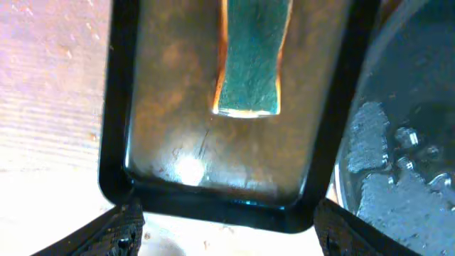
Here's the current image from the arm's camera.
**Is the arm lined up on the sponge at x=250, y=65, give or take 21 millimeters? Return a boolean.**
false

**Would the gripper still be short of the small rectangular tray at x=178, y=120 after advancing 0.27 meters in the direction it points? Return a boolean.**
false

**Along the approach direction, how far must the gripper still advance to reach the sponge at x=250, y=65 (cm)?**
10.9 centimeters ahead.

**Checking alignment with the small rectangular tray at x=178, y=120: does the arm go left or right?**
Pretty sure it's left.

